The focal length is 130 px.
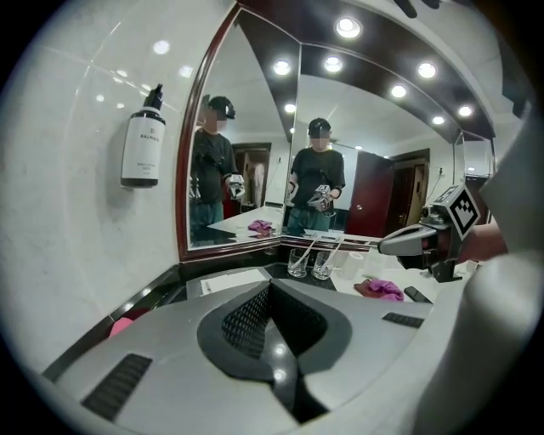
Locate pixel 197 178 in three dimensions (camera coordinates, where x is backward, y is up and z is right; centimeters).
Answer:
(-31.1, 10.1, -19.0)

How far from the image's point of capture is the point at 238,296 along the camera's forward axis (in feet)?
0.24

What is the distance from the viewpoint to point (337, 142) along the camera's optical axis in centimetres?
173.8

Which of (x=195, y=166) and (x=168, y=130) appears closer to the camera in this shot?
(x=168, y=130)

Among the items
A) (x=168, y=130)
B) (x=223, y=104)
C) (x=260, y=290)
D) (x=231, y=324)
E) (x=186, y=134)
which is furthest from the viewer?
(x=223, y=104)

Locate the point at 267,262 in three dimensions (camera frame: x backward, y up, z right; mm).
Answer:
(-540, -205, -4)

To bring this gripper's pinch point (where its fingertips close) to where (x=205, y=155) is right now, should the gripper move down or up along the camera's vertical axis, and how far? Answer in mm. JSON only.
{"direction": "up", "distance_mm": 217}

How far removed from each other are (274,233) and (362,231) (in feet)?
6.71

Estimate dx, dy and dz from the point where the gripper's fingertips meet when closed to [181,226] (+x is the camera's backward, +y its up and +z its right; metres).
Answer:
(-0.196, 0.026, -0.242)

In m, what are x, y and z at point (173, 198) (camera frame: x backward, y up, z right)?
(-0.276, 0.045, -0.236)

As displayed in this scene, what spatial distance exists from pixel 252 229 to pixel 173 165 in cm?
31.8

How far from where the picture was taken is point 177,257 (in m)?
0.31

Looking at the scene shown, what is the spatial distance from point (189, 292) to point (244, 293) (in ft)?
1.10

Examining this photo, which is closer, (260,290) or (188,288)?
(260,290)

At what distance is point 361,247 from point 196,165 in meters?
0.72

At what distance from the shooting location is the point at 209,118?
11.20 inches

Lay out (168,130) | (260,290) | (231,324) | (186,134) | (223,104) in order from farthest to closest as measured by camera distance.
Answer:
(223,104), (186,134), (168,130), (260,290), (231,324)

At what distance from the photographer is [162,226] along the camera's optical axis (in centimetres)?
25.6

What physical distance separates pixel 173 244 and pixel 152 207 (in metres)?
0.12

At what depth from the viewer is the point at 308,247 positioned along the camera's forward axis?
52.5 cm

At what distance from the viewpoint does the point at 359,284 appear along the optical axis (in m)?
0.42

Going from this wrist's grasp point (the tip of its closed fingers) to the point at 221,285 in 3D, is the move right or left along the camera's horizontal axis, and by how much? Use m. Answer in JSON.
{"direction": "left", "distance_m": 0.142}

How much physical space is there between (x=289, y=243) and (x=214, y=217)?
0.33 meters

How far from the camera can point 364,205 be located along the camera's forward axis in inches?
69.51

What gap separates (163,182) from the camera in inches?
9.41

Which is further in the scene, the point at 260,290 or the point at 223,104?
the point at 223,104

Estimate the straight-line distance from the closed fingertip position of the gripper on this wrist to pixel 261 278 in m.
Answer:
0.31
